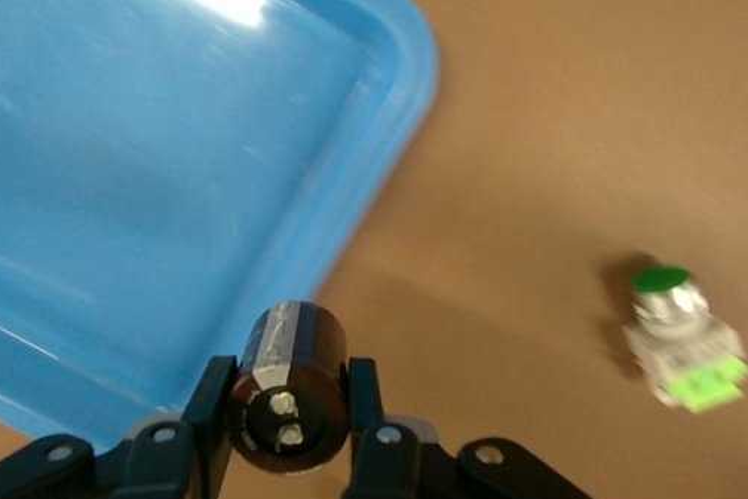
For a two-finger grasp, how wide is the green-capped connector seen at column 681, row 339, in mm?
About 43 millimeters
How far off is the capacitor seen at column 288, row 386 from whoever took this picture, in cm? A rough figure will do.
About 14 centimeters
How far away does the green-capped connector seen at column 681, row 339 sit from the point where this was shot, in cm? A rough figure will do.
About 26 centimeters
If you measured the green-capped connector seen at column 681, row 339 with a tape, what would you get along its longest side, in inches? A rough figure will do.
About 3 inches
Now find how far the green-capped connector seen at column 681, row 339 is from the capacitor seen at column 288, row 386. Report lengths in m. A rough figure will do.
About 0.22 meters
